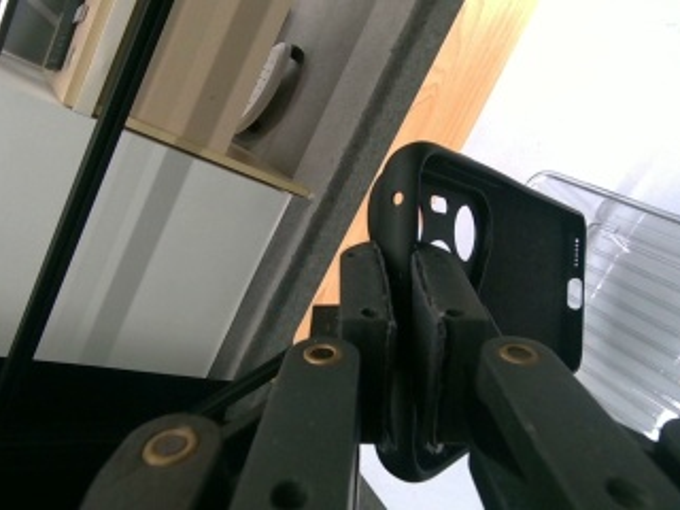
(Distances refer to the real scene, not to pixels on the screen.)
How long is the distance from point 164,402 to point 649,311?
1.289m

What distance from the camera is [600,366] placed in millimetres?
247

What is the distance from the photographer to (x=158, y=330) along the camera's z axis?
1427mm

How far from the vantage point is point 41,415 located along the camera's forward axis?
103.8 centimetres

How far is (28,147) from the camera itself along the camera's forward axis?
104.0cm

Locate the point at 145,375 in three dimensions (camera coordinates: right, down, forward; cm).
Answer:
(-51.3, 31.7, 121.4)

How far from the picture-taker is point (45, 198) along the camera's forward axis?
1.099 metres

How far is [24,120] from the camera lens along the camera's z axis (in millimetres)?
1016

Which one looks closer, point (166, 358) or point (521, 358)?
point (521, 358)

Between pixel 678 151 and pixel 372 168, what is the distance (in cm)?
112.8

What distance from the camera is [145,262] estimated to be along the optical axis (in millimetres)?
1310

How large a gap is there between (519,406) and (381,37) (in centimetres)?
156.5

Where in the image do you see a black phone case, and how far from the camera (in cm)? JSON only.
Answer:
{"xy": [502, 264], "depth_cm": 18.1}

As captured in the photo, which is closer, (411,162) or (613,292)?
(411,162)

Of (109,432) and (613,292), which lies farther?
(109,432)

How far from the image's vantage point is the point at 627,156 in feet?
0.860

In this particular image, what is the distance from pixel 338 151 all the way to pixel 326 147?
0.243 ft

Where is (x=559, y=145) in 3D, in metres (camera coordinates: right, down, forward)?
(0.142, -0.071, 0.294)
